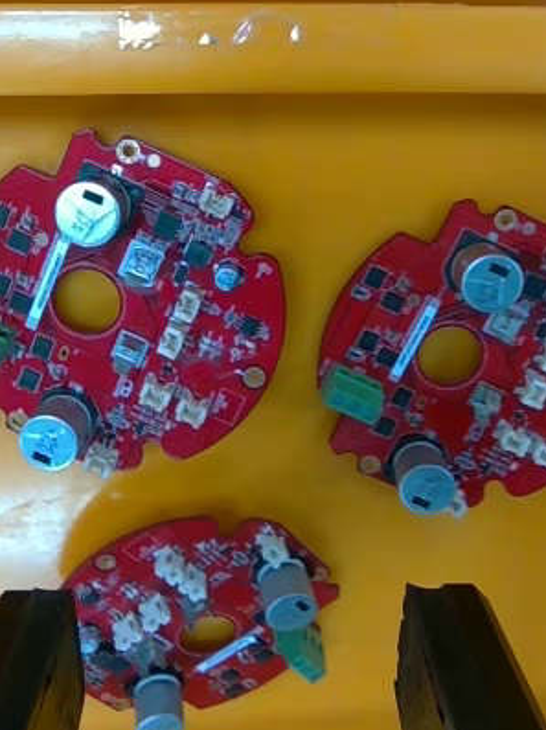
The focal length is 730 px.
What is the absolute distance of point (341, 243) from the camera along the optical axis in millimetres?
203

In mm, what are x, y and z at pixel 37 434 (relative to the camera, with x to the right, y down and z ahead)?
(-62, 18, 191)

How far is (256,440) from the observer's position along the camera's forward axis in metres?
0.23

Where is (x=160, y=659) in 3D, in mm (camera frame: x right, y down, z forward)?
(-37, 95, 246)

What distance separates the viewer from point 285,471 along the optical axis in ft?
0.77

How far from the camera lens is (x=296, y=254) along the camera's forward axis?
0.20 meters

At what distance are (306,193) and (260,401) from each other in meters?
0.07

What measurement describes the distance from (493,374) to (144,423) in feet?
0.34

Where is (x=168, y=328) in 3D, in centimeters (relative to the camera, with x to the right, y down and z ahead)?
(-2.8, -1.0, 19.2)

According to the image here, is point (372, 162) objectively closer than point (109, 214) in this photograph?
No

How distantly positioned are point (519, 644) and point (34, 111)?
24.8cm

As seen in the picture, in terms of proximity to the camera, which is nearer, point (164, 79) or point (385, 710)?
point (164, 79)

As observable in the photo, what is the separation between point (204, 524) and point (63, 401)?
58 millimetres

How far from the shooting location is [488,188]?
201mm

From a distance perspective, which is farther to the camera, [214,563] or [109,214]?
[214,563]

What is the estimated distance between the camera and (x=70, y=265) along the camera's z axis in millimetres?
191

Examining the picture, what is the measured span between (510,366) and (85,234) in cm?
12.7

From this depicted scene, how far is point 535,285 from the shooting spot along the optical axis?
8.11 inches

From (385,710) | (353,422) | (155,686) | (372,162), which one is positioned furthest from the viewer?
(385,710)

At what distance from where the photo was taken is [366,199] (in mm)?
198

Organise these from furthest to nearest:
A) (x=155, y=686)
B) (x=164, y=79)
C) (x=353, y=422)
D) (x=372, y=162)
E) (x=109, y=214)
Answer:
(x=155, y=686) > (x=353, y=422) > (x=372, y=162) > (x=109, y=214) > (x=164, y=79)

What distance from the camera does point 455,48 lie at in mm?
122

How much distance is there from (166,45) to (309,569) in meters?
0.18
